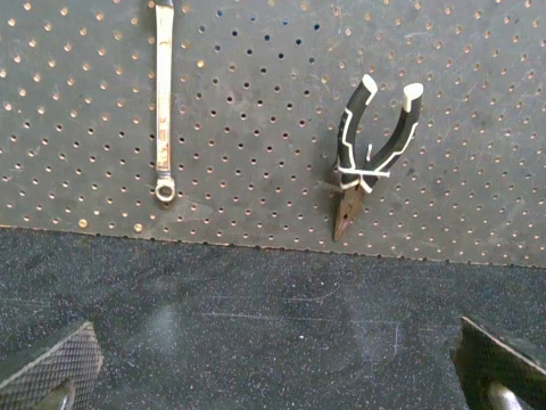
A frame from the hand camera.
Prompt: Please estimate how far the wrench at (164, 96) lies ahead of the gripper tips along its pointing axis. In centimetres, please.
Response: approx. 23.6 cm

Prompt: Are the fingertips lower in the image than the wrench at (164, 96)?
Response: yes

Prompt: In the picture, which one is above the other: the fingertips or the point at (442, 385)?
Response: the fingertips

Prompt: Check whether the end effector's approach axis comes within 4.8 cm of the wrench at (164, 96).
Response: no

